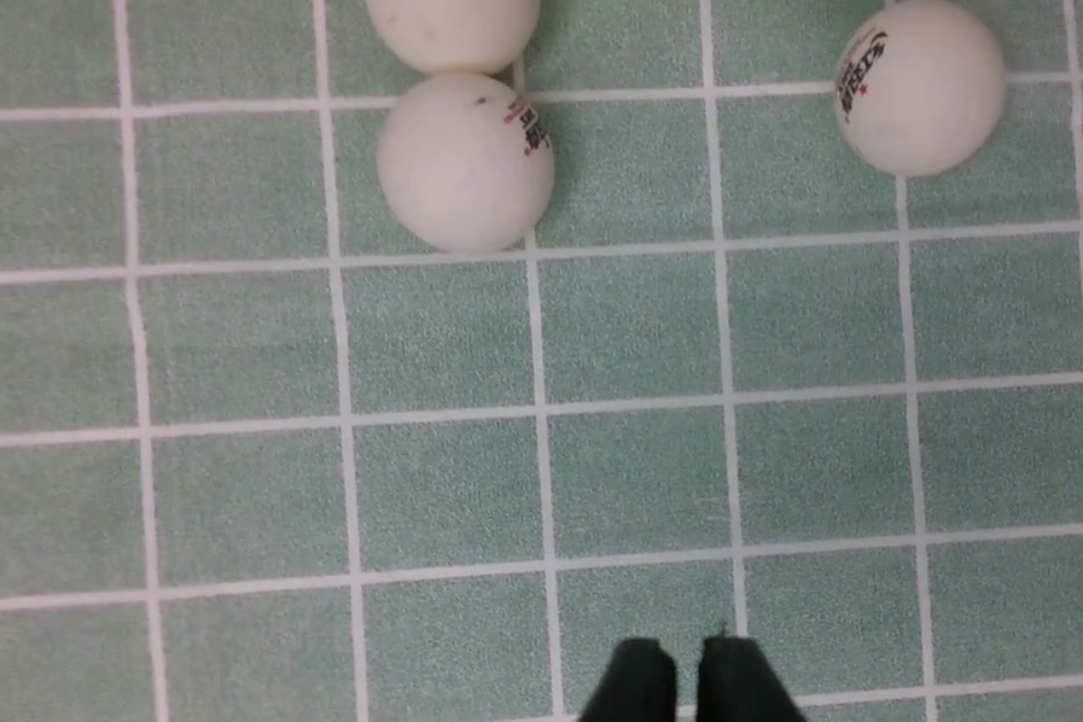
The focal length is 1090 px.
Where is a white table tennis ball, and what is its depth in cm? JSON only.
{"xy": [920, 86], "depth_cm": 24.5}
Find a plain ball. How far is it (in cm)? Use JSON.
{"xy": [448, 44], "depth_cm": 24.5}
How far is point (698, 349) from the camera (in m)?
0.28
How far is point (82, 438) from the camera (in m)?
0.26
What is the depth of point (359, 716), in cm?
26.8
